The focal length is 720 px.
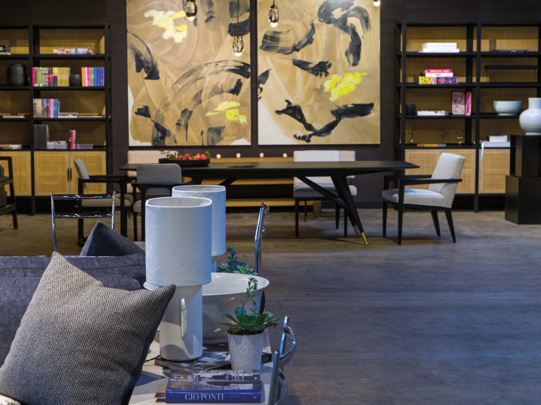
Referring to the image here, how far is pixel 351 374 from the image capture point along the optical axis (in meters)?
3.66

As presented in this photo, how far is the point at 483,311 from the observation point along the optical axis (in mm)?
4854

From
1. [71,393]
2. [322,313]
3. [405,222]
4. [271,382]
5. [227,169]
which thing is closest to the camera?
[271,382]

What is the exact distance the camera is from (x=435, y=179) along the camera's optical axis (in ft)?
23.7

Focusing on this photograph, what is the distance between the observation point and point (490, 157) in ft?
31.1

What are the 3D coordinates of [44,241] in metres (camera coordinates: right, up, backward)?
(-2.30, -0.40, -7.21)

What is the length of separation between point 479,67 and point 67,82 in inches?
207

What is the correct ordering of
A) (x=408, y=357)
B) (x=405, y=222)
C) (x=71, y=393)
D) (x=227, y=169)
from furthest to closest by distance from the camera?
(x=405, y=222)
(x=227, y=169)
(x=408, y=357)
(x=71, y=393)

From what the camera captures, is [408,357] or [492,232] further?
[492,232]

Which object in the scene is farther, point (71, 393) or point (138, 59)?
point (138, 59)

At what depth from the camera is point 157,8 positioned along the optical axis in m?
9.30

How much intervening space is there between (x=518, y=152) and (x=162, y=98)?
14.7 feet

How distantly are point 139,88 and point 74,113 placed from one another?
0.92m

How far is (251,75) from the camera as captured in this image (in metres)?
9.50

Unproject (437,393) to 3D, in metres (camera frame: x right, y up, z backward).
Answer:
(0.78, -0.89, -3.43)

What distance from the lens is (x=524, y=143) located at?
8.44 metres

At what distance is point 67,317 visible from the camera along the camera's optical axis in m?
2.09

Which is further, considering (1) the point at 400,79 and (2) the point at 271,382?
(1) the point at 400,79

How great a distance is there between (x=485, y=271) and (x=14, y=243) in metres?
4.45

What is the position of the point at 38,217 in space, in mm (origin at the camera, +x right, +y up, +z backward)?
(-2917, -193, -8900)

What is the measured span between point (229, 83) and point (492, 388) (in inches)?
262

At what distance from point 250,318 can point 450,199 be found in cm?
556

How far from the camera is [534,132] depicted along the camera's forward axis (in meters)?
8.67
